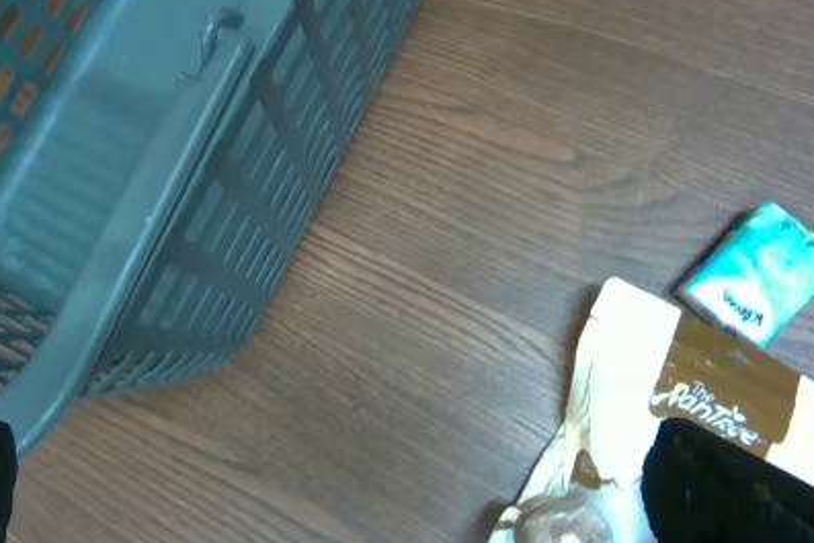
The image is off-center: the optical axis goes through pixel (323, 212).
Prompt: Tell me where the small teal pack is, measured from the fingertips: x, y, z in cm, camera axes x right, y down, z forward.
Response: (25.9, -0.5, 28.2)

